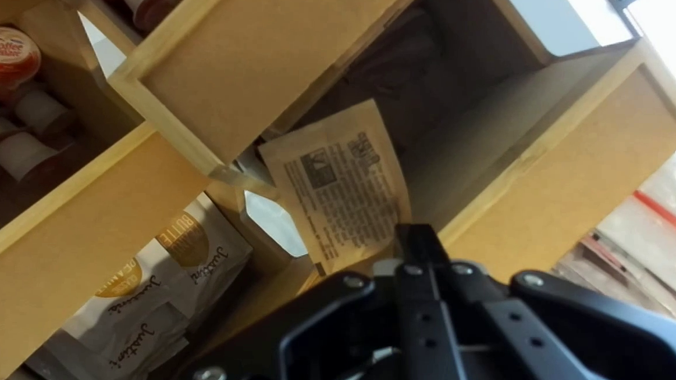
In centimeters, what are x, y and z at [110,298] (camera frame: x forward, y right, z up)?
(26.2, -14.0, -6.7)

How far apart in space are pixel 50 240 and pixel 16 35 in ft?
0.567

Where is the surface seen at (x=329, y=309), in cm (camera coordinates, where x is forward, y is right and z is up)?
(10.7, -0.2, -3.0)

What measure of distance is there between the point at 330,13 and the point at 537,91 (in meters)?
0.117

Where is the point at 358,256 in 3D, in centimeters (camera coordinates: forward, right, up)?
(18.1, 0.9, -2.8)

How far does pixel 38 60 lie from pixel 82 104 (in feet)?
0.129

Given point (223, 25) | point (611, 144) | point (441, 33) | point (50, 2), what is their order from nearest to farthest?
point (223, 25)
point (611, 144)
point (50, 2)
point (441, 33)

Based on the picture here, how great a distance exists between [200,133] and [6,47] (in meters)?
0.219

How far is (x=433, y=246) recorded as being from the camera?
0.472ft

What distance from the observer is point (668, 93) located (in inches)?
7.13

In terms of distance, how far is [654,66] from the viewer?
7.00 inches

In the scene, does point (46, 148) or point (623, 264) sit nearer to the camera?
point (623, 264)

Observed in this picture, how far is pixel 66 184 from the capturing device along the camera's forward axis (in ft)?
0.697

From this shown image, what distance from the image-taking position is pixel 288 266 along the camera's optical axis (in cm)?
32.7

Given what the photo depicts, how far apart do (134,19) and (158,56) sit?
101 millimetres

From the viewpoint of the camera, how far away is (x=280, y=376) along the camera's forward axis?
0.286 ft

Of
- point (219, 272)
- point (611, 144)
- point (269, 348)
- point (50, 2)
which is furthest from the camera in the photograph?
point (219, 272)

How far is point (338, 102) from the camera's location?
31.5 cm

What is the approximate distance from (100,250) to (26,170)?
0.122 meters

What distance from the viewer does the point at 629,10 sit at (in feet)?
6.674

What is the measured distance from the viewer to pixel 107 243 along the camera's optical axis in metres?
0.217

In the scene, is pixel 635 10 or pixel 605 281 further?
pixel 635 10

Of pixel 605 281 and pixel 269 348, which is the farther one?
pixel 605 281
